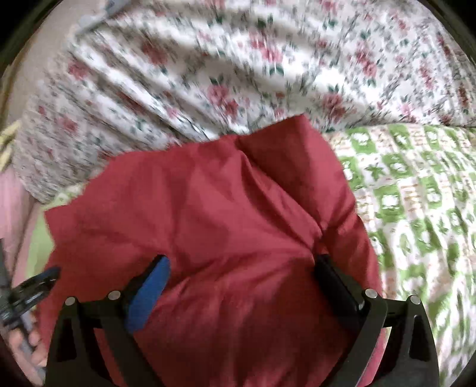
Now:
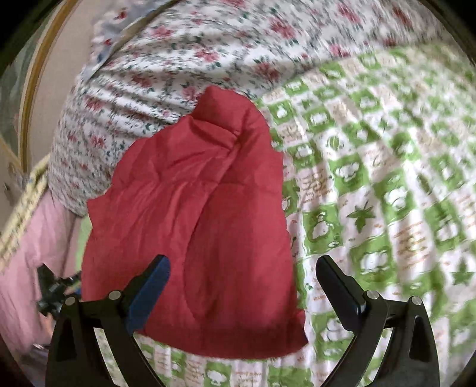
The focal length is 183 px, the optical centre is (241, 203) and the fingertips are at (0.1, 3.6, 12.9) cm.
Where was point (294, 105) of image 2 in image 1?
[361, 169]
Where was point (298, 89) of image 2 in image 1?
[365, 145]
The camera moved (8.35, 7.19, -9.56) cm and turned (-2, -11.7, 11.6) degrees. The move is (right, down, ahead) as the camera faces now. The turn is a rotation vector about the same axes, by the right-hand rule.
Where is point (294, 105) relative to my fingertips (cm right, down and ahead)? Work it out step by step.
Match in image 1: (361, 169)
Lens distortion: too large to triangulate
Depth by eye ~ 24.3 cm
Right of the camera ~ 8.0 cm
Down from the camera ~ -15.0 cm
Offset = (right, down, depth) - fingertips = (8.0, -15.0, 24.3) - (0.1, 3.6, 12.9) = (7.9, -18.6, 11.4) cm
Between the fingers? no
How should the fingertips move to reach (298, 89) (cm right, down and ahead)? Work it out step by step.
Match in image 1: (365, 145)
Lens distortion: too large to triangulate
Depth by eye ~ 24.7 cm
Right of the camera ~ 9.4 cm
Down from the camera ~ -18.8 cm
Offset = (right, down, depth) - fingertips = (9.4, -18.8, 24.7) - (0.1, 3.6, 12.9) = (9.3, -22.4, 11.8) cm
Between the fingers? no
